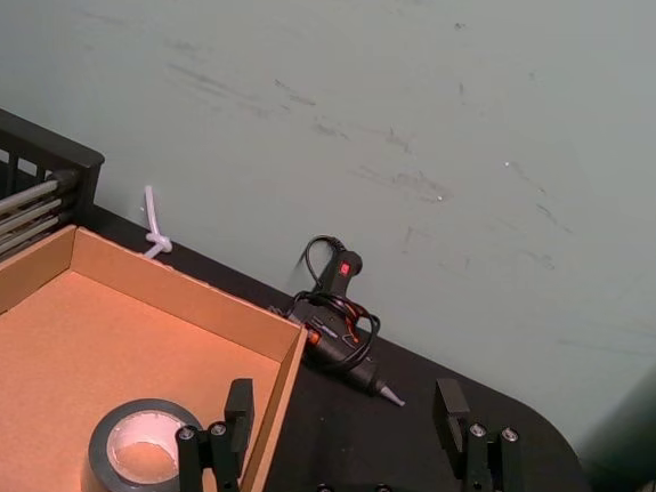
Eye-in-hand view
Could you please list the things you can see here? I can see a roll of tape, an open cardboard box, a hot glue gun with its cord, a knotted white strip, part of a black rack with metal bars, and two black gripper fingers.
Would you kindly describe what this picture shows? The picture shows a robot gripper's view of a black surface against a scuffed, pale wall, with various items resting on it.
Estimate how far from the lens the silver tape seen at (111, 480) is. approx. 21.2 cm
does the camera sit more than 20 cm from the spot at (221, 86)
Reply YES or NO. YES
What depth would a depth sensor at the camera report for the spot at (127, 175)? approx. 44.8 cm
Please give distance of the spot at (221, 86) from the silver tape seen at (111, 480). approx. 31.5 cm
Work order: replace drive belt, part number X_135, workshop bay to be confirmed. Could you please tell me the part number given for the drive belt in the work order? The part number given for the drive belt is X_135.
